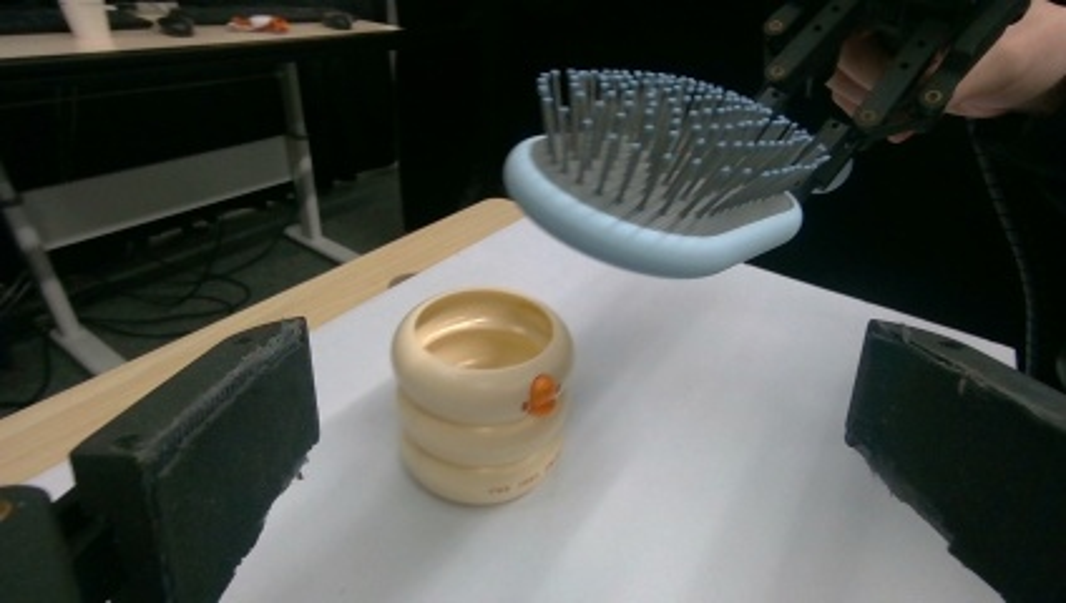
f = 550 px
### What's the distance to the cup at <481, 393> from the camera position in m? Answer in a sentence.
From the lens, the cup at <481, 393> is about 0.272 meters away.

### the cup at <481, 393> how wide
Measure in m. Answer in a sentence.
The cup at <481, 393> is roughly 0.095 meters across.

